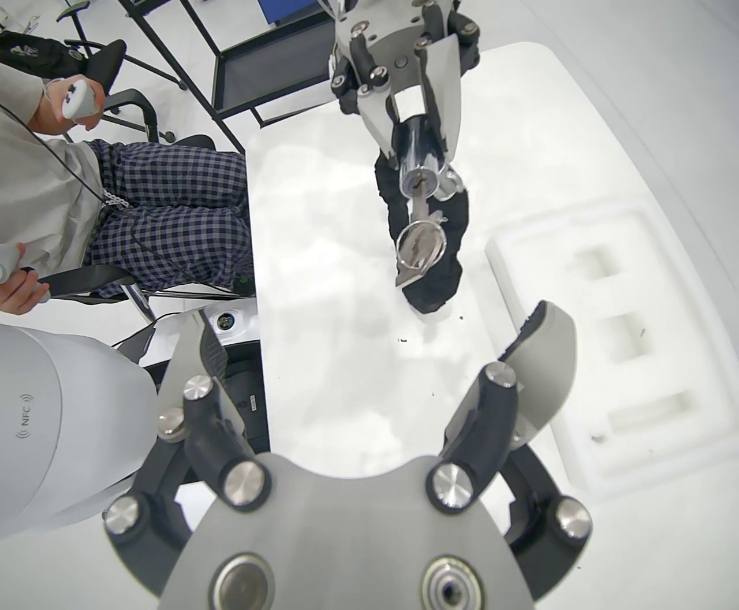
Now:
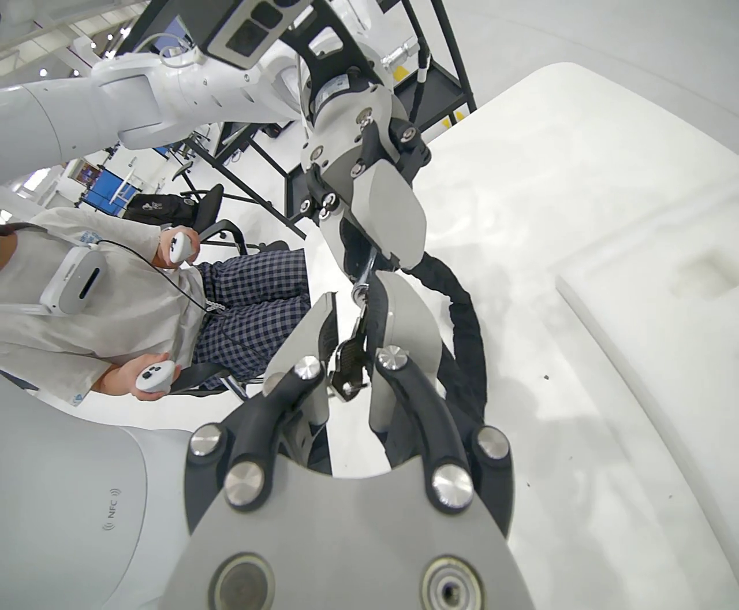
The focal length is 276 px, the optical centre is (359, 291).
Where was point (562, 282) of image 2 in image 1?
[493, 245]
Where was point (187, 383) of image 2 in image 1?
[78, 287]
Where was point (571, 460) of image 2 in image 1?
[467, 380]
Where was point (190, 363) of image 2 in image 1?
[81, 264]
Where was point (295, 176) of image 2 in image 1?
[229, 58]
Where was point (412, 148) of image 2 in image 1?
moved
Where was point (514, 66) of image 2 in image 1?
[488, 19]
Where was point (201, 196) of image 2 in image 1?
[92, 51]
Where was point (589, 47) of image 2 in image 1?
[558, 29]
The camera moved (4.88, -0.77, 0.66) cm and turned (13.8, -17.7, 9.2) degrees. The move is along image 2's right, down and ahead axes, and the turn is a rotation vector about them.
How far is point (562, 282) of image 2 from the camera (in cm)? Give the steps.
In image 1: (493, 245)
Lens distortion: too large to triangulate
Estimated depth ≈ 30.7 cm
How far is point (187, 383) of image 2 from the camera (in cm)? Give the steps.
In image 1: (78, 287)
Lens distortion: too large to triangulate
Estimated depth ≈ 65.5 cm
